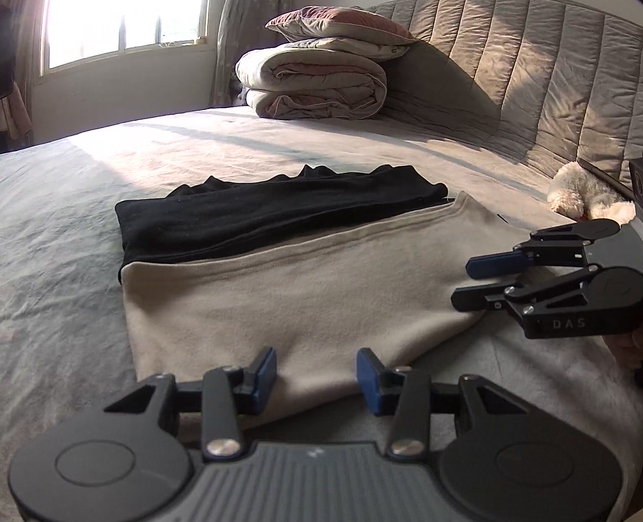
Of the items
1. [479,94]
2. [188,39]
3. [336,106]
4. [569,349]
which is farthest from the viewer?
[188,39]

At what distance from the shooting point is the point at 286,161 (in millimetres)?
523

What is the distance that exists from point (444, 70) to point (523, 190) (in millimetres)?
664

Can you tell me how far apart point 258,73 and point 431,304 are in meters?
1.027

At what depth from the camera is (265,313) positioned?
0.188 metres

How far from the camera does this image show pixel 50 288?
0.629ft

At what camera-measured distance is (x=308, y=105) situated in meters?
1.016

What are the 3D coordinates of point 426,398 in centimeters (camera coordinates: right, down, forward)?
(3.0, 3.8, 7.9)

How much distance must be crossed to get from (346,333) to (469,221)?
0.231 metres

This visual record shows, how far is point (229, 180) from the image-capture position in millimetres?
421

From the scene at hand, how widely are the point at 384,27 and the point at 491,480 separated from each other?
133.5 cm

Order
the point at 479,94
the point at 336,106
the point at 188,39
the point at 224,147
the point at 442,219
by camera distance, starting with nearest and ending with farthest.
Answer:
the point at 442,219 < the point at 224,147 < the point at 479,94 < the point at 336,106 < the point at 188,39

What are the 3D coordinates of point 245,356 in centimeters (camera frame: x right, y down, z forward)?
(-3.9, 4.9, 15.3)

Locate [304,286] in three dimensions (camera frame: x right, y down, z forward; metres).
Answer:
(-0.012, 0.017, 0.215)

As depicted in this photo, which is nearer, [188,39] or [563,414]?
[563,414]

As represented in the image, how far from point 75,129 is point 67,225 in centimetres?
229.8

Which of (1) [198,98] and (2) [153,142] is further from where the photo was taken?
(1) [198,98]

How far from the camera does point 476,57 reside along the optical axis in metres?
0.821

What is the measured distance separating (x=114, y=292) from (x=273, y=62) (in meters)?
0.990

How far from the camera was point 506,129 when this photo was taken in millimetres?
783

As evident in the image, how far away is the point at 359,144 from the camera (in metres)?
0.680

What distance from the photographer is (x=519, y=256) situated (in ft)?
0.682
